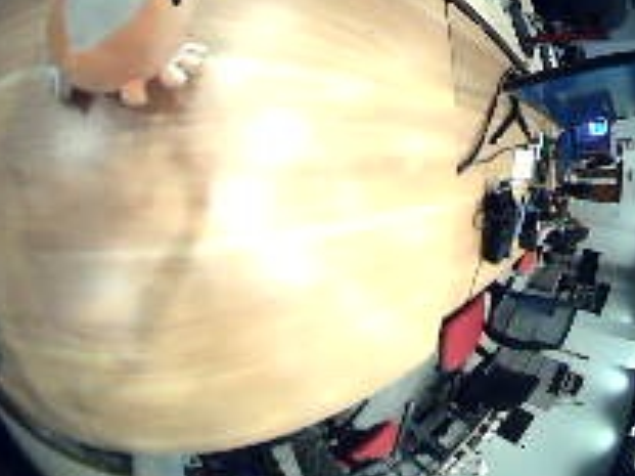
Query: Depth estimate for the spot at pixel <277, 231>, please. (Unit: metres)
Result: About 0.224 metres.
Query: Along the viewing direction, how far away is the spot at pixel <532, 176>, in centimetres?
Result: About 66.5 centimetres.
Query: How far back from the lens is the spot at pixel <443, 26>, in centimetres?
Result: About 23.9 centimetres.
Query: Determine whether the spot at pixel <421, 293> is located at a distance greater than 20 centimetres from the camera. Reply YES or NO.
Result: YES.
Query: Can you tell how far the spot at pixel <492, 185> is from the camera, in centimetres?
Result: About 49.0 centimetres.
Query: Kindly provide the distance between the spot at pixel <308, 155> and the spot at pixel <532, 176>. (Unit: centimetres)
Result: About 99.4 centimetres.
